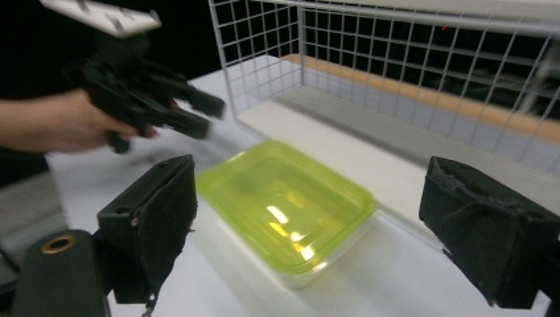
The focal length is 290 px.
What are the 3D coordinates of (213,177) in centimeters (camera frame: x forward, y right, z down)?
(29.4, -6.8, 2.0)

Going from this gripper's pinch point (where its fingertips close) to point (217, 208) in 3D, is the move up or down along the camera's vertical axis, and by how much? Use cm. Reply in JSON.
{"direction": "down", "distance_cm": 3.8}

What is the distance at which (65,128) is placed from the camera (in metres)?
0.326

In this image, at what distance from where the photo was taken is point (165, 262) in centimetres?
7.4

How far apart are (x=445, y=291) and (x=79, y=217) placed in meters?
0.379

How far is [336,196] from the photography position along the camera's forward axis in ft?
0.937

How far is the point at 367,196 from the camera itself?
0.248 meters

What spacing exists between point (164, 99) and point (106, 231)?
295 mm

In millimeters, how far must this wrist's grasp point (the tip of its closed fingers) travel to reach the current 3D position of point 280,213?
195

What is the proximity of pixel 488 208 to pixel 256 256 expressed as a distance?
9.01 inches

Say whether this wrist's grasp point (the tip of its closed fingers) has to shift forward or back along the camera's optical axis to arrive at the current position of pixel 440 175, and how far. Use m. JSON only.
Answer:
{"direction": "back", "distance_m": 0.030}

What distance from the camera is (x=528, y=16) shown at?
0.143m

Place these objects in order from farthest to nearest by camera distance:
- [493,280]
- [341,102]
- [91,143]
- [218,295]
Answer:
1. [341,102]
2. [91,143]
3. [218,295]
4. [493,280]

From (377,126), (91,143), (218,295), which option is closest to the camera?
(218,295)

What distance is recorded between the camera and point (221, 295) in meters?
0.242

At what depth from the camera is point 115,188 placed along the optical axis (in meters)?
0.364

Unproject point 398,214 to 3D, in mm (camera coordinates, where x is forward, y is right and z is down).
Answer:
(279, 116, 55)

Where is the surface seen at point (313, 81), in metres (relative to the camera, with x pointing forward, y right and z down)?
(0.522, 0.062, -0.140)

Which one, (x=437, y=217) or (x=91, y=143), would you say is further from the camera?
(x=91, y=143)

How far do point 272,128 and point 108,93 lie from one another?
21.3cm

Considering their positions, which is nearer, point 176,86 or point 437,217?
point 437,217

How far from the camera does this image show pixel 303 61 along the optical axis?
50.4cm

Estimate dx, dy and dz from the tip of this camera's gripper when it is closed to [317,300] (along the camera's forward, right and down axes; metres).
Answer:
(0.119, 0.022, 0.109)

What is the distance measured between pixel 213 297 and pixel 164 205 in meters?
0.200

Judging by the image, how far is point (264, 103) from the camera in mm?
484

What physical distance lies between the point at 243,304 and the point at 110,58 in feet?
0.854

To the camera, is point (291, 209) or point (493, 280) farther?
point (291, 209)
